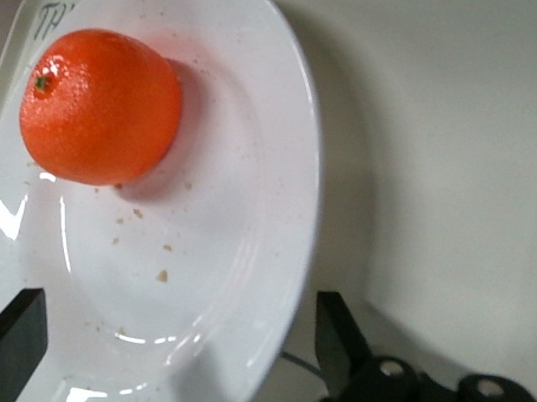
If the plate at [172, 272] were pushed a little toward the right edge of the frame, would it get farther from the centre?
Options: no | yes
no

Would shoving the orange at [101, 104] leftward bring it closer to the middle of the picture?
Options: yes | no
no

